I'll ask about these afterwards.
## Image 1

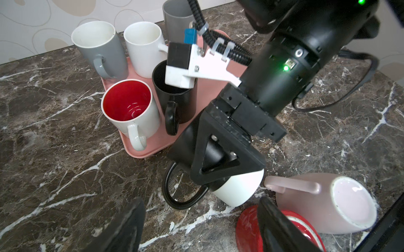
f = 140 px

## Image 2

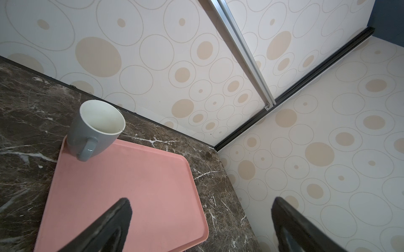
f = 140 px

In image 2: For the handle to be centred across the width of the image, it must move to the right.
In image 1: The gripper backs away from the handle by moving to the left.
